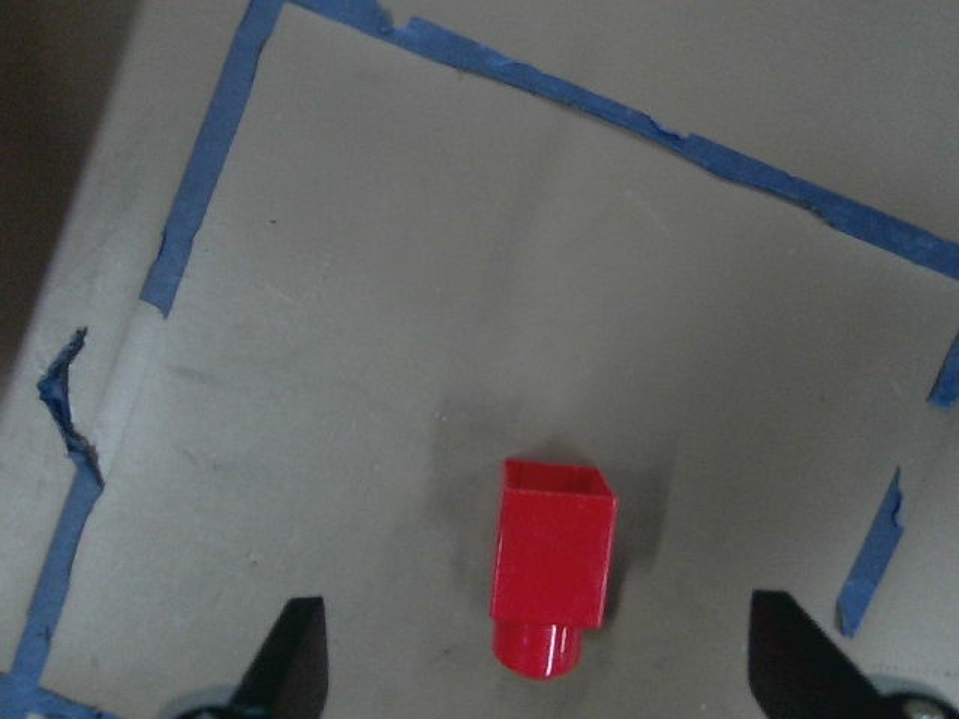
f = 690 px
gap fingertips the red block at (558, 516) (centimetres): 3.2
